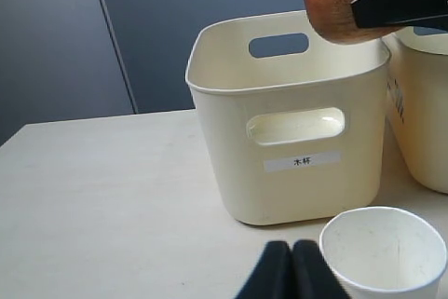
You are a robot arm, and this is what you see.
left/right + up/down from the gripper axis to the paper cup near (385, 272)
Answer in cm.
right 6.9 cm, then down 12.0 cm
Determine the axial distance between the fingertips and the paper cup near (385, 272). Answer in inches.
around 6.8 in
